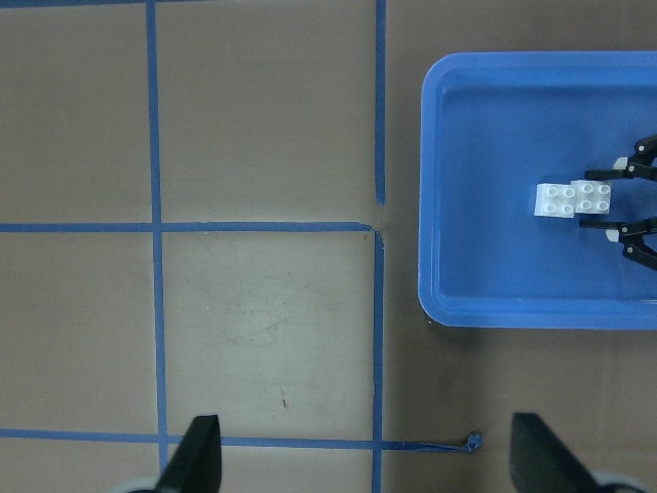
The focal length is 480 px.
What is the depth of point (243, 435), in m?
0.535
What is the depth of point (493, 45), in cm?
48.4
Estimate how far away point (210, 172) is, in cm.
51.2
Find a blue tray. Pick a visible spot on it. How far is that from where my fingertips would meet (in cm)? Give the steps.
Where the fingertips would meet: at (368, 419), depth: about 16.0 cm
Blue tray: at (514, 122), depth: about 48.7 cm
Forward = object depth - fingertip depth = 48.7 - 16.0 = 32.7 cm
Right of the fingertips: about 17.5 cm
Down from the fingertips: about -18.6 cm
Distance = sqrt(forward^2 + right^2 + down^2) = sqrt(32.7^2 + 17.5^2 + (-18.6)^2) = 41.5 cm
